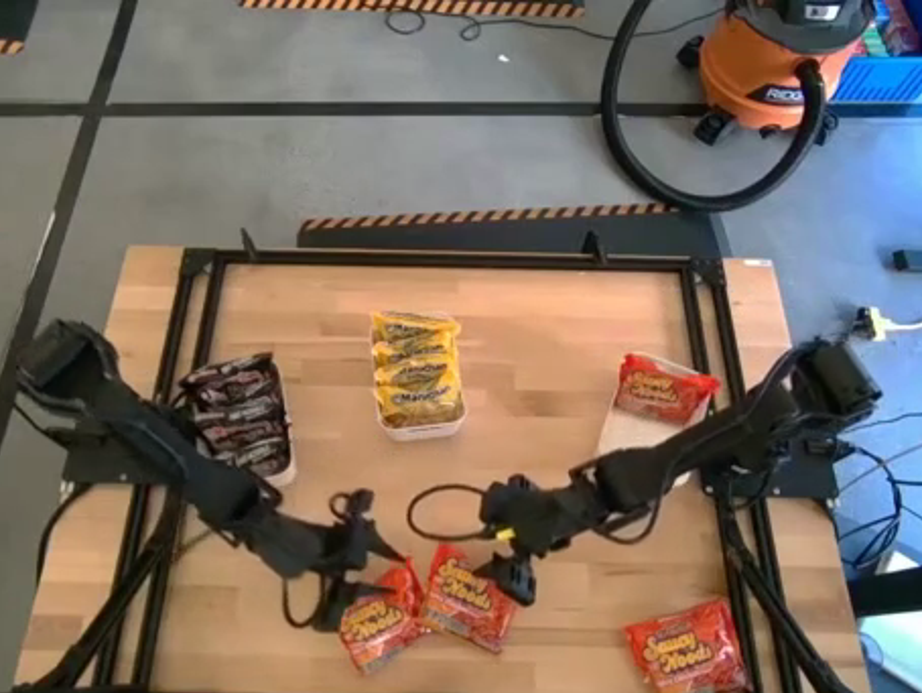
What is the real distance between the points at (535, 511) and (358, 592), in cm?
25.3
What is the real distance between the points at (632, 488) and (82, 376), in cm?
62.9
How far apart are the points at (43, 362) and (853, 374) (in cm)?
84.1
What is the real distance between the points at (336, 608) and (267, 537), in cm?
14.4
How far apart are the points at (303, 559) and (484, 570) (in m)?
0.26
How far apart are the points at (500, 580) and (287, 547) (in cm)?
25.8
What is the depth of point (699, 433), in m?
0.70
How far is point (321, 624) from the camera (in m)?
0.78
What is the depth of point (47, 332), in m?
0.68
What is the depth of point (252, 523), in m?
0.76
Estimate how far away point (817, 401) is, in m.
0.70
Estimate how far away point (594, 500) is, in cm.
74.5
